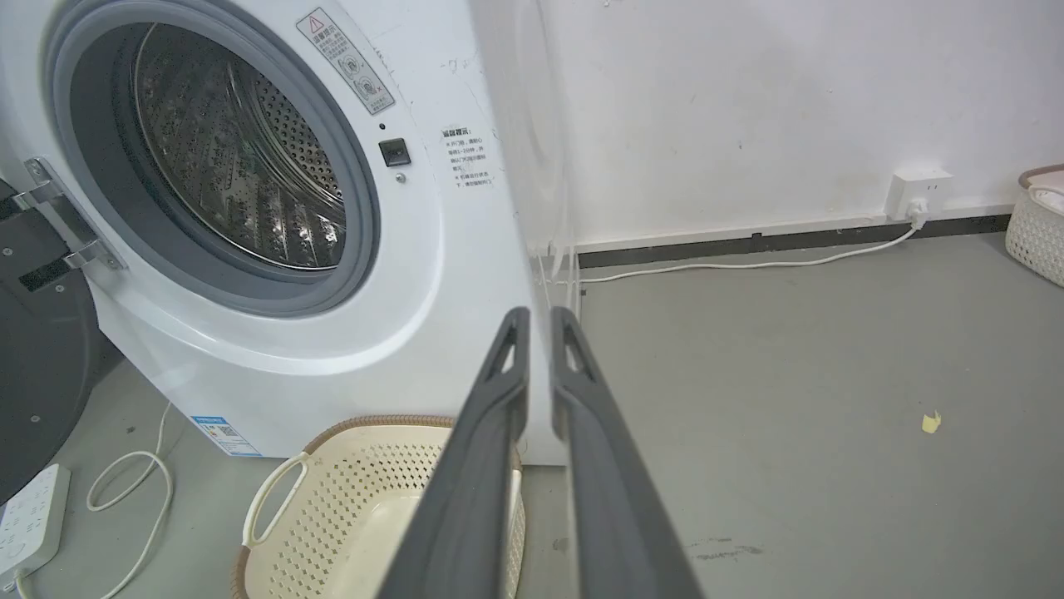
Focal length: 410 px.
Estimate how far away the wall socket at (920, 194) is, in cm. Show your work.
True size ≈ 11.0 cm
Endpoints: (888, 194), (949, 194)
Size in pixels = 949 - 888 = 61 px
Depth = focal length × true size / size in pixels = 410 × 11.0 / 61 = 73.9 cm
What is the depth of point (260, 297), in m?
0.484
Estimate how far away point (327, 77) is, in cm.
31.7
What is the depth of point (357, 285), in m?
0.447
